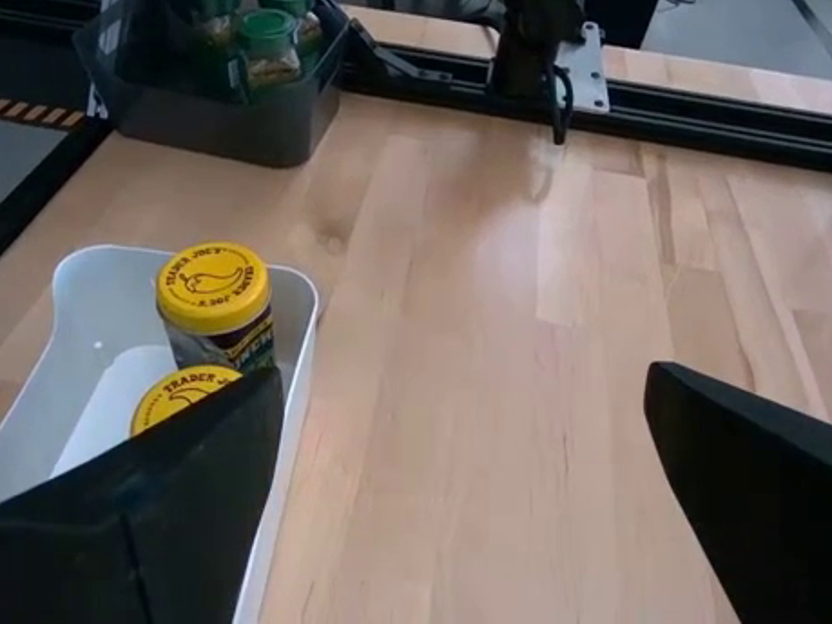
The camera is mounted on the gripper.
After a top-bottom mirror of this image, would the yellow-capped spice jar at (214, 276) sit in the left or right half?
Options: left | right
left
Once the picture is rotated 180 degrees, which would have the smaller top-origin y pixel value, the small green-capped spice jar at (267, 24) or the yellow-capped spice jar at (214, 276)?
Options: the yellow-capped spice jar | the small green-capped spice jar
the yellow-capped spice jar
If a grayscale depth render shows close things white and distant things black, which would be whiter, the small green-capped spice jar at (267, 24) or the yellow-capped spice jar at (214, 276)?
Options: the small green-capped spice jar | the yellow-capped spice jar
the yellow-capped spice jar
